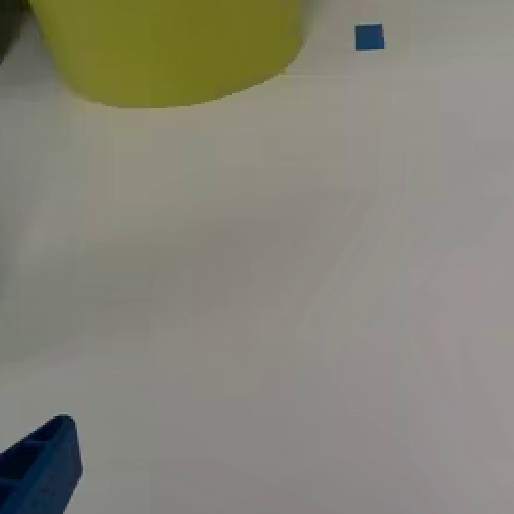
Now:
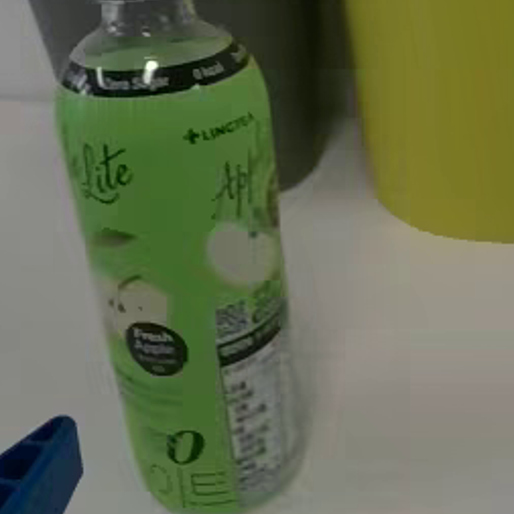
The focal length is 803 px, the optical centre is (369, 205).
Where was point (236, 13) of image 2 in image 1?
out of view
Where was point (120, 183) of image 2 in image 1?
out of view
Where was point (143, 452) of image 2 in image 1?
out of view
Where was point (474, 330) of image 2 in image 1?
[159, 186]
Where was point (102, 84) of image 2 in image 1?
out of view
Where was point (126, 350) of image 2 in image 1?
out of view
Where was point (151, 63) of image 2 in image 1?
out of view
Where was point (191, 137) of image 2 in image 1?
out of view
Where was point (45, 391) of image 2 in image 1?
out of view
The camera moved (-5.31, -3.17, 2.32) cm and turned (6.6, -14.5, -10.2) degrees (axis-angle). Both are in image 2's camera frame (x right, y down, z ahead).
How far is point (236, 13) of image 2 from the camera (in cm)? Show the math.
Match in image 1: out of view, so can't triangulate
Estimated depth: about 43.2 cm
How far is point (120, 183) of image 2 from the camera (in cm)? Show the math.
Match in image 1: out of view, so can't triangulate
Estimated depth: about 22.3 cm
